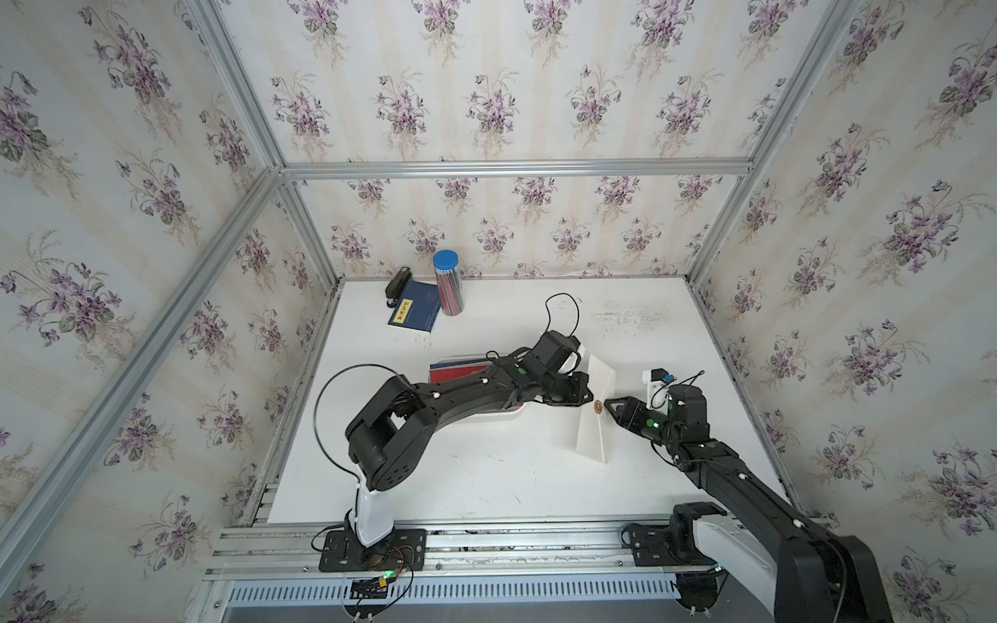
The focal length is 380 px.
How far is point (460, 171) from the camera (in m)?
0.985
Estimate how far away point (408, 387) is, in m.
0.507
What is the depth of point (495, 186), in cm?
104.4
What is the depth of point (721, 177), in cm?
101.7
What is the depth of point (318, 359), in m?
1.058
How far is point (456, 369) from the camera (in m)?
0.932
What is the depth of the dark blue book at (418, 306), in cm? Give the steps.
Opposite edges: (398, 299), (437, 313)
Actual span ≈ 13.1 cm
Apparent span = √((437 - 398)² + (313 - 299)²) = 41 px
Distance = focal length × actual span / apparent span = 380 × 13.1 / 41 = 121.4 cm
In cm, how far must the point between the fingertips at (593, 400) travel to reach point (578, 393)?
11.0
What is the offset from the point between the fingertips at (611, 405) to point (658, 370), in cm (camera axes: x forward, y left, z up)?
-6.9, -8.1, 9.1
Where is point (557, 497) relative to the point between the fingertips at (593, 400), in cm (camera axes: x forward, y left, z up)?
-1.5, 8.1, -20.6
